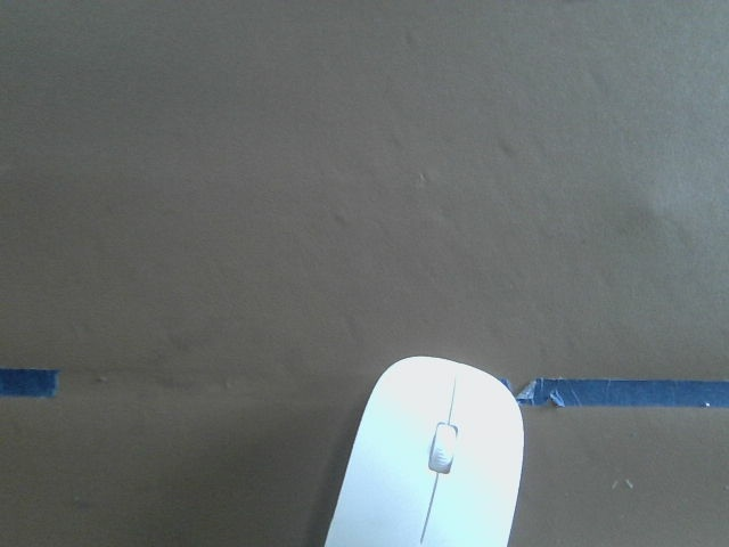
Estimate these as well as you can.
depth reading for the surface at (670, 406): 19.9 centimetres
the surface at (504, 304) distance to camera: 19.8 centimetres
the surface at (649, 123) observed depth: 20.1 centimetres
